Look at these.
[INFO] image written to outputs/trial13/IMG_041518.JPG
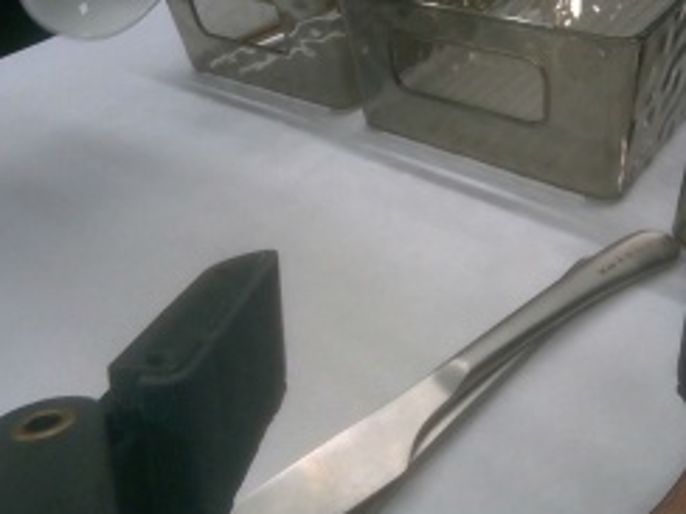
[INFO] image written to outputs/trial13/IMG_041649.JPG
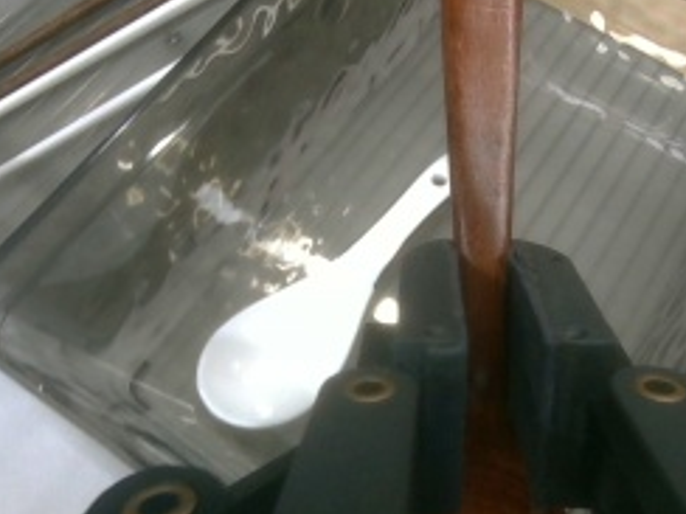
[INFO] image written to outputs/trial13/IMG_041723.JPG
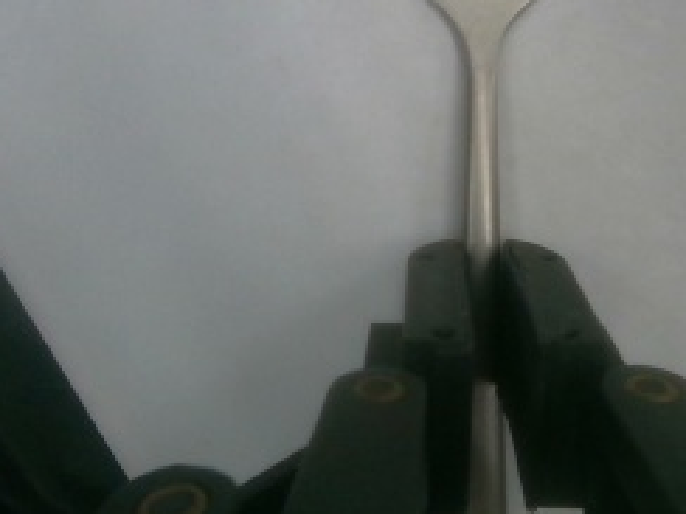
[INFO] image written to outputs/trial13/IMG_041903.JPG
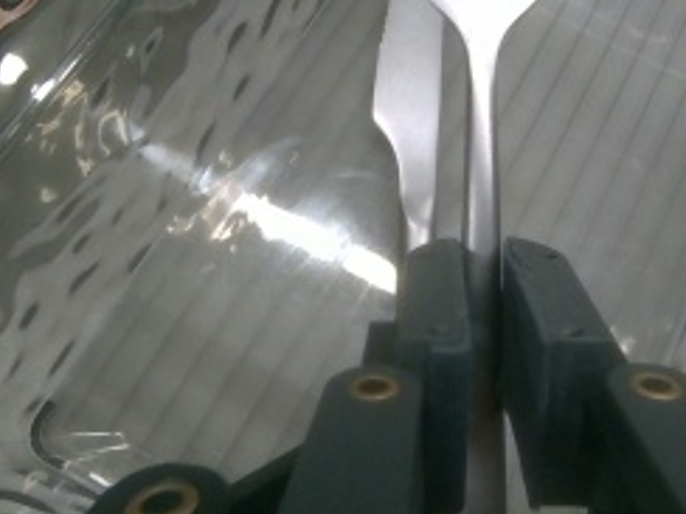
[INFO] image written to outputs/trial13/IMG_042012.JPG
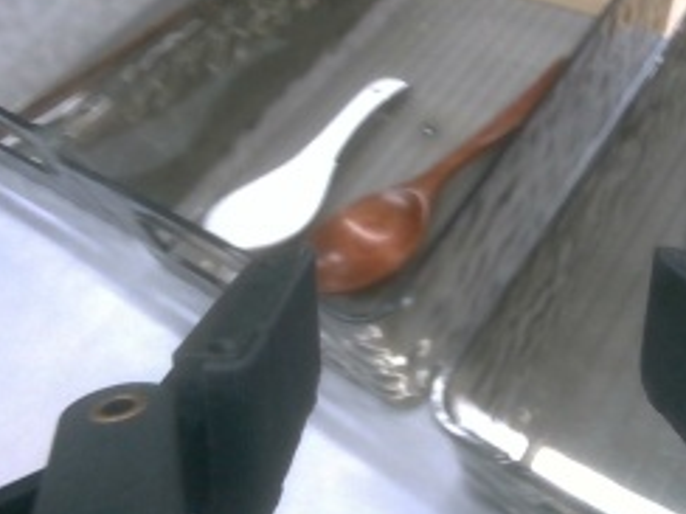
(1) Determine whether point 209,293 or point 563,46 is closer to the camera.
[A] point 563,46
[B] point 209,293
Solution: B
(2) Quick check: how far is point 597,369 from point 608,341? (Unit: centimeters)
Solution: 1.3cm
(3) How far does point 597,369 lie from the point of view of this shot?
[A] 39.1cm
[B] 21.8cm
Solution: B
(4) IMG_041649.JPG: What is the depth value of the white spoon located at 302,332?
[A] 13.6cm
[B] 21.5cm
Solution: B
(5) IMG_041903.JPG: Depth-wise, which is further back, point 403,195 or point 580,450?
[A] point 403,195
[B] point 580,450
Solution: A
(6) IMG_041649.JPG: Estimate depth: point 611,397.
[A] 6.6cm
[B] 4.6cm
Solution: A
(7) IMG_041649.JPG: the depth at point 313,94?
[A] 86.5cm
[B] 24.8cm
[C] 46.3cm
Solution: B
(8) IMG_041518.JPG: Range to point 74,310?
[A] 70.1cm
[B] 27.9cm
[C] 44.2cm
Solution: B
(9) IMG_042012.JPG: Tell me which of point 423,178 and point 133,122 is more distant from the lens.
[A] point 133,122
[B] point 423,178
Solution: A
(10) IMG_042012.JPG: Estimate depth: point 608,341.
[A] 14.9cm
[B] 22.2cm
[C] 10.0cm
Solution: B
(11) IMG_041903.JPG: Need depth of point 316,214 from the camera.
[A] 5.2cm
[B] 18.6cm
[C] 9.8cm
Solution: B
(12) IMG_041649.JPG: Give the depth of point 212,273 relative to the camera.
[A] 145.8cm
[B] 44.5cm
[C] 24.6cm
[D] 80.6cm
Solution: C
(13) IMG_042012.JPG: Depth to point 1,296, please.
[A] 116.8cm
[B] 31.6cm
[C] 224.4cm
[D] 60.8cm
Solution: B
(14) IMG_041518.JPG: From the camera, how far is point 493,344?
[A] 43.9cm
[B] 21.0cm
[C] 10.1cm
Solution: B
